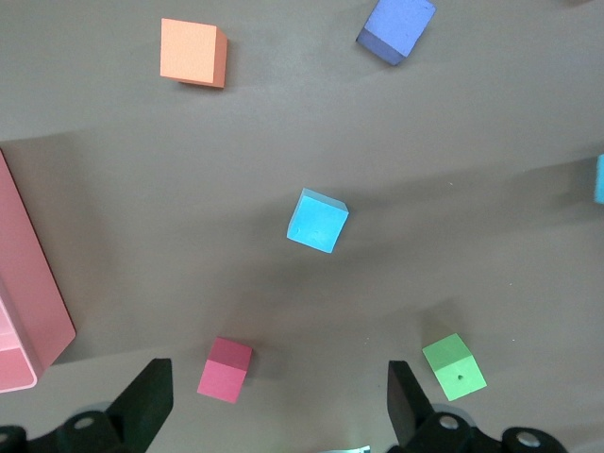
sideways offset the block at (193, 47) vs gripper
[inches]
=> Left by 4.4 in
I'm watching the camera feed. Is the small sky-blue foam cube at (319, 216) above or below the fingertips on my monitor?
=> Above
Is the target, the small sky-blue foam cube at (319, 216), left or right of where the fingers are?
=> Right
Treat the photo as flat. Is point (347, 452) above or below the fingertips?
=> Below
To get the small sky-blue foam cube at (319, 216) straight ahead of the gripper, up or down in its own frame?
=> Up
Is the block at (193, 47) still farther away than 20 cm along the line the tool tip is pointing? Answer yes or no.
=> Yes
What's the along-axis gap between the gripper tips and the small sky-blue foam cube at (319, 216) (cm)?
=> 30.0 cm
